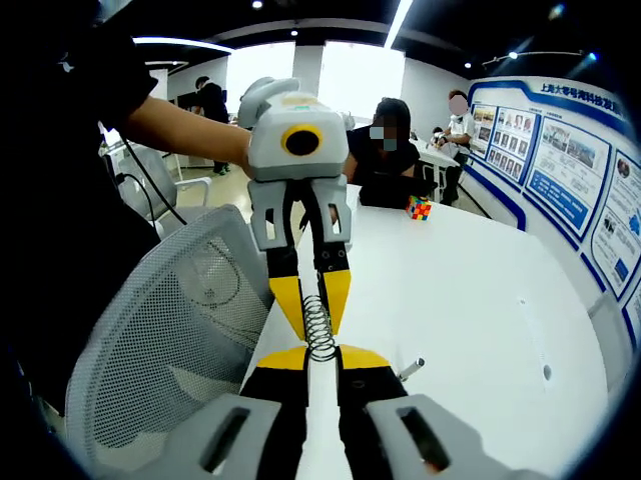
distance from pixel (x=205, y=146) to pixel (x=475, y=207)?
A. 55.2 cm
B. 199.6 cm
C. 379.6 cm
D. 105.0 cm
C
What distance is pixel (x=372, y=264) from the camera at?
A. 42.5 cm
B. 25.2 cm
A
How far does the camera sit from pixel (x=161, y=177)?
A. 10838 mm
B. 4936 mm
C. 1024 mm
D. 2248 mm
C
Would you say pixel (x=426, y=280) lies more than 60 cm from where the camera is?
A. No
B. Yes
A
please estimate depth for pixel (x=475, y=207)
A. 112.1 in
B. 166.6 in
A
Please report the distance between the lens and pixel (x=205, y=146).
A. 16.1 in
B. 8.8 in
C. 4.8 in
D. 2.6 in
B
